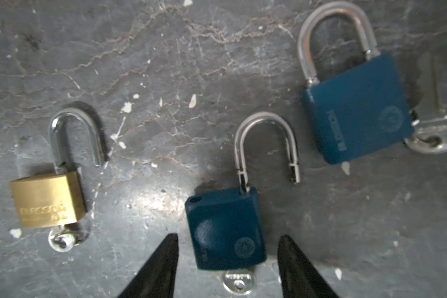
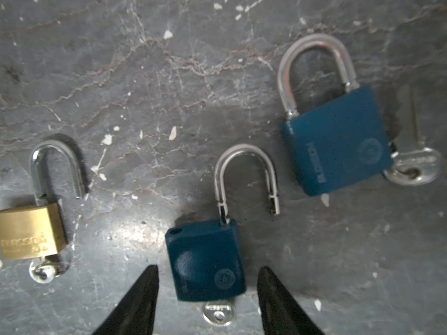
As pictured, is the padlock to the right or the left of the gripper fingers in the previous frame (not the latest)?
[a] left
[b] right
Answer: [b] right
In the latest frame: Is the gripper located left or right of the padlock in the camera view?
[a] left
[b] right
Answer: [a] left
